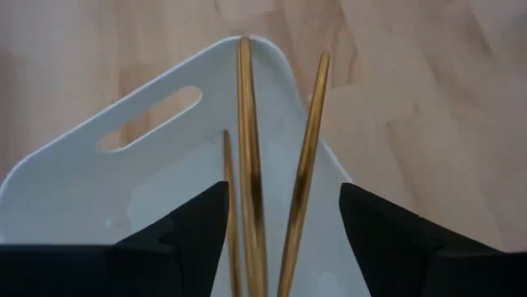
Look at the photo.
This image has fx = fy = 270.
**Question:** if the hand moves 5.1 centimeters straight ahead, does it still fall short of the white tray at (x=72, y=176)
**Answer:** No

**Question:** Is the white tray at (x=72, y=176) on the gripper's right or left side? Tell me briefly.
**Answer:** The white tray at (x=72, y=176) is positioned to the gripper's left.

